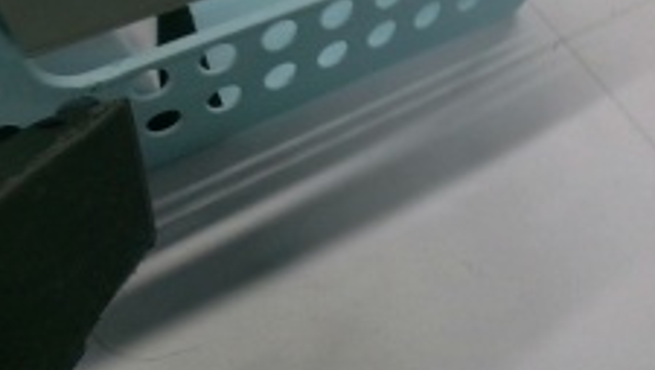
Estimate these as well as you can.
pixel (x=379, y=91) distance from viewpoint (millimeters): 182
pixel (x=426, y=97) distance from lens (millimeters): 182
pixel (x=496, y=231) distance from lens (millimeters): 163
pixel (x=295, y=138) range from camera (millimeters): 174
